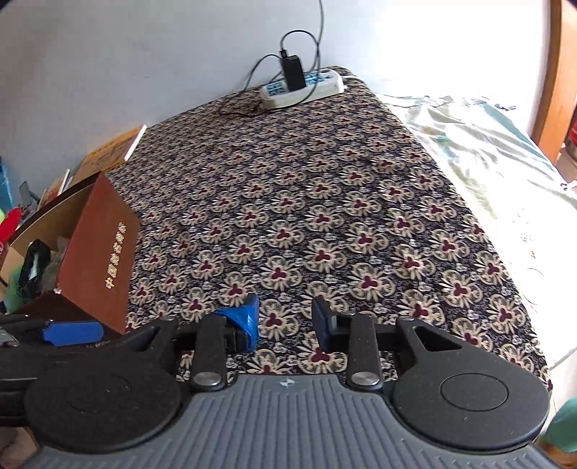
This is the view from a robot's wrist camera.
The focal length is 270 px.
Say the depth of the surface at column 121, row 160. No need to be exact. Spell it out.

fifty-six centimetres

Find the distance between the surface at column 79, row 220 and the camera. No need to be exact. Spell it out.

twenty-four centimetres

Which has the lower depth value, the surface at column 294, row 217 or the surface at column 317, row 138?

the surface at column 294, row 217

